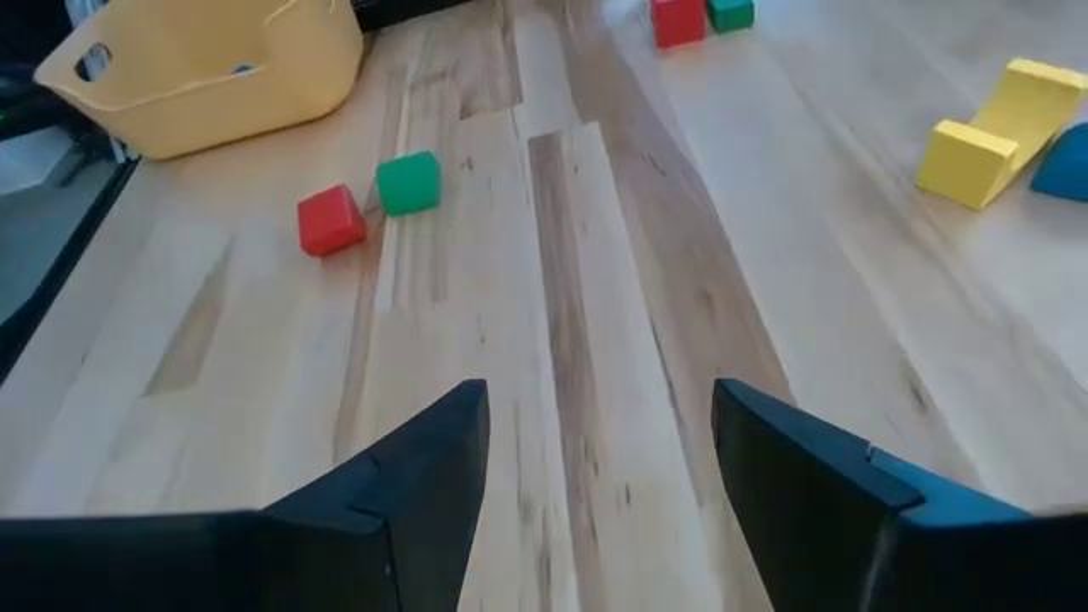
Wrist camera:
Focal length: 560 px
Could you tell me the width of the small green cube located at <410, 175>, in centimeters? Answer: 3.5 centimeters
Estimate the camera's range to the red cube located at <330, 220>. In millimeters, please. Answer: 298 millimeters
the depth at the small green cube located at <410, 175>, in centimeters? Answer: 31.2 centimeters
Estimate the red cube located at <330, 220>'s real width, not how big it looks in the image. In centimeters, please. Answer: 3.3 centimeters
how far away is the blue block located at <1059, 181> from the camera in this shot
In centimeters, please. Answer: 22.2 centimeters
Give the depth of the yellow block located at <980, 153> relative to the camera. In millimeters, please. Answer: 216 millimeters
